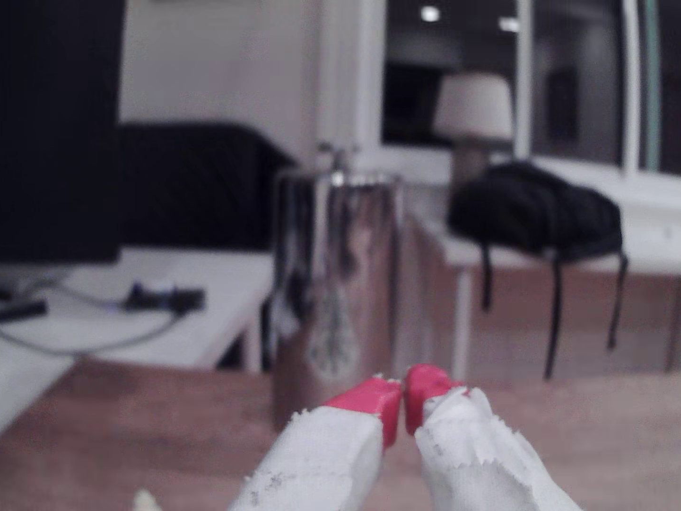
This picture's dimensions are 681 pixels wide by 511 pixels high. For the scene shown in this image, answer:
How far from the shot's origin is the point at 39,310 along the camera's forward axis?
748mm

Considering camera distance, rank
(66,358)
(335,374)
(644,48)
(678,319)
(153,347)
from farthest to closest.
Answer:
(678,319), (644,48), (153,347), (66,358), (335,374)

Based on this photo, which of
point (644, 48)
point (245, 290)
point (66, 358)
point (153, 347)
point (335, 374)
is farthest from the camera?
point (644, 48)

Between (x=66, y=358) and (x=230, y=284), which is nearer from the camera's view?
(x=66, y=358)

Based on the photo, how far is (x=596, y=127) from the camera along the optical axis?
6.363 ft

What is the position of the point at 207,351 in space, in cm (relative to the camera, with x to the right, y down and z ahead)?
(-16.1, 11.5, 68.3)

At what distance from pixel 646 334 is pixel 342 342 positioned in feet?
6.916

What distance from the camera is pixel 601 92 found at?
6.266ft

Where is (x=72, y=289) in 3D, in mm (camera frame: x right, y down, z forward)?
(-468, 58, 921)

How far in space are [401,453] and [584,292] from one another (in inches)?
73.79

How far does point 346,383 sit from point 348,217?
0.418ft

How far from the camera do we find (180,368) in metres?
0.605

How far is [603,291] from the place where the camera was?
6.854 feet

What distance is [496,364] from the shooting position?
2.169 m

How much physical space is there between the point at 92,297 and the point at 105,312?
9.0cm

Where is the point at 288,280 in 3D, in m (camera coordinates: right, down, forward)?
(-0.038, 0.018, 0.430)

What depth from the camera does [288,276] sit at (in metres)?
0.429

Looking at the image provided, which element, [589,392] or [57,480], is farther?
[589,392]

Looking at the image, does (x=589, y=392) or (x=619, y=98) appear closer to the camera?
(x=589, y=392)

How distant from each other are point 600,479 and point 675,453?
97 millimetres

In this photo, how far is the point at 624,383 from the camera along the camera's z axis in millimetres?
602

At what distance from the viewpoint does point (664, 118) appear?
6.261 feet

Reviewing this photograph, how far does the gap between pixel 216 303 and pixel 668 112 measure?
74.90 inches
